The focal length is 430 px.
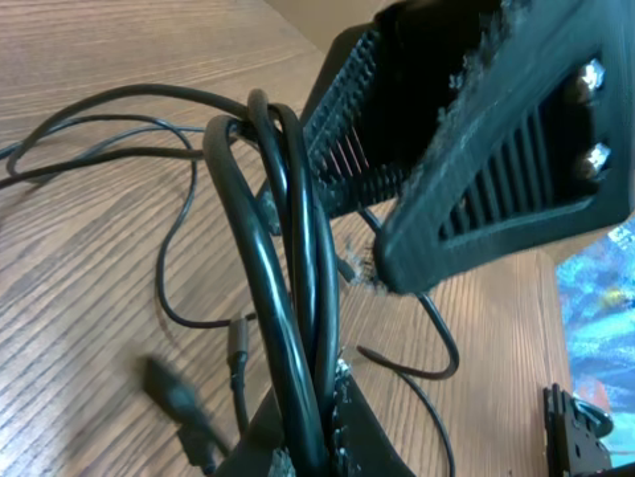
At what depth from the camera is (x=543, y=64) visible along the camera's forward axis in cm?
9.2

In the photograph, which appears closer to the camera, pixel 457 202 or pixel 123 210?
pixel 457 202

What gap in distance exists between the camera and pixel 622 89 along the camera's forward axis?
100mm

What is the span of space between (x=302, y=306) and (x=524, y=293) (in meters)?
0.682

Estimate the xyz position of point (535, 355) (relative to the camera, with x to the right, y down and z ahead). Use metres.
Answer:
(0.294, 0.158, 0.573)

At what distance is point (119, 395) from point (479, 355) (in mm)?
393

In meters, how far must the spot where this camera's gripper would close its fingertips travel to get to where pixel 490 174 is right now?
0.064

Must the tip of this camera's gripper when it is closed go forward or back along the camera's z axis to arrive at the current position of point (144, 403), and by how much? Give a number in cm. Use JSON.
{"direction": "forward", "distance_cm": 17.0}

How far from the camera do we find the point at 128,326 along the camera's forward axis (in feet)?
0.949

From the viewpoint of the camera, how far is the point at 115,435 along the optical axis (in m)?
0.246

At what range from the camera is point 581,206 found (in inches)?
4.50

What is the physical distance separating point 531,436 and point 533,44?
48.5 centimetres

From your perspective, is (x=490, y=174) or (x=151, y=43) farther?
(x=151, y=43)

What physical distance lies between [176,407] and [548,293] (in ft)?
2.193

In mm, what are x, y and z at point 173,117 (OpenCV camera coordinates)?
(-151, -128, 455)

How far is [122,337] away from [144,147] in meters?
0.190

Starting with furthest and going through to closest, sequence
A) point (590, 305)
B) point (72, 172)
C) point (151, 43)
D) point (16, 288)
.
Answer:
1. point (590, 305)
2. point (151, 43)
3. point (72, 172)
4. point (16, 288)

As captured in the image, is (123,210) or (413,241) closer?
(413,241)

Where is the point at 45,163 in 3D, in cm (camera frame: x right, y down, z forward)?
(-21.0, -5.8, 33.2)

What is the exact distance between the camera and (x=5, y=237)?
11.04 inches

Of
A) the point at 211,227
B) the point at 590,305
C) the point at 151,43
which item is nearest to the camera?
the point at 211,227

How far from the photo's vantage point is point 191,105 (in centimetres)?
48.6

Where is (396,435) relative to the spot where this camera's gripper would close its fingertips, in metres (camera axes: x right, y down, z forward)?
(0.066, 0.131, 0.263)

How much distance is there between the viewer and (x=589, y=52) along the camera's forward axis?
0.309 feet

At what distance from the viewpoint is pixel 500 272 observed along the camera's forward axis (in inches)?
26.62

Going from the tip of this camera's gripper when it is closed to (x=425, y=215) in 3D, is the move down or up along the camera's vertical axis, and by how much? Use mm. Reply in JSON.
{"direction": "up", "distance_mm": 39}

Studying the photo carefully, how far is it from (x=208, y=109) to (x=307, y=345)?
0.468 m
